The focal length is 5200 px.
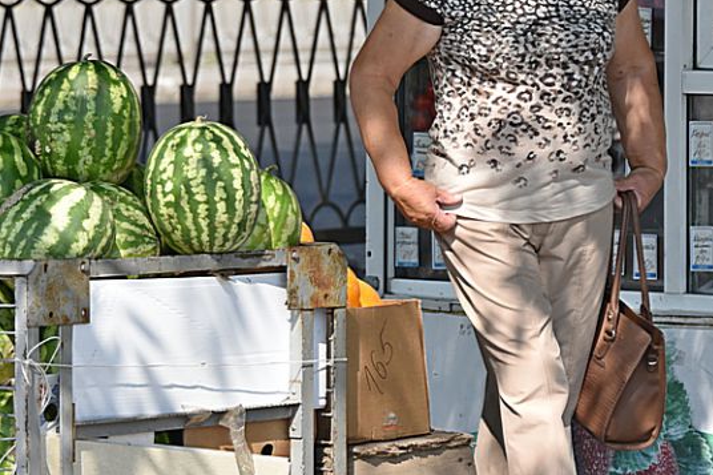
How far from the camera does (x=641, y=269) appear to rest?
1167 cm

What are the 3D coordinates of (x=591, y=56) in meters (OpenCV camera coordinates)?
(0.50, -0.39, 11.17)

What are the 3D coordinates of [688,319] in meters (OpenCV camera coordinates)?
(0.83, 0.21, 12.97)

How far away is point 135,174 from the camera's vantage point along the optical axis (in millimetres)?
11131

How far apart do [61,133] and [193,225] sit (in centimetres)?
51

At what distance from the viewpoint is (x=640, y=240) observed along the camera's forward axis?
1160 cm

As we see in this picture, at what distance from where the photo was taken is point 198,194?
34.4 feet

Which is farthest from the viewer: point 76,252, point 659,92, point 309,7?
point 309,7

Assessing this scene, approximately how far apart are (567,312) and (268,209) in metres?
0.76

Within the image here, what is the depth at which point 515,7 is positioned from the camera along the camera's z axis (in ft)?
36.2

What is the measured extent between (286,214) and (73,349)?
1150 millimetres

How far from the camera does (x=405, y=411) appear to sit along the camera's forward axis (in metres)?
11.3

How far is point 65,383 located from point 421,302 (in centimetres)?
352

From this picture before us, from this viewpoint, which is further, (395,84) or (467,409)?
(467,409)

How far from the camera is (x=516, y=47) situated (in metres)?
11.0

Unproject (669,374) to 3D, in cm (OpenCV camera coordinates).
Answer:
(78, 34, 1293)

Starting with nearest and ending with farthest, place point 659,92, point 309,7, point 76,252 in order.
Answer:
point 76,252
point 659,92
point 309,7

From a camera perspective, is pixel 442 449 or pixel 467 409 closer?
pixel 442 449

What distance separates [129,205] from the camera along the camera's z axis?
10647 mm

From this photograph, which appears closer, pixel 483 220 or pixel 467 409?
pixel 483 220

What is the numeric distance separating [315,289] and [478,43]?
2.48 ft

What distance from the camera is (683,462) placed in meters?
12.9

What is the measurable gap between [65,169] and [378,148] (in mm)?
681
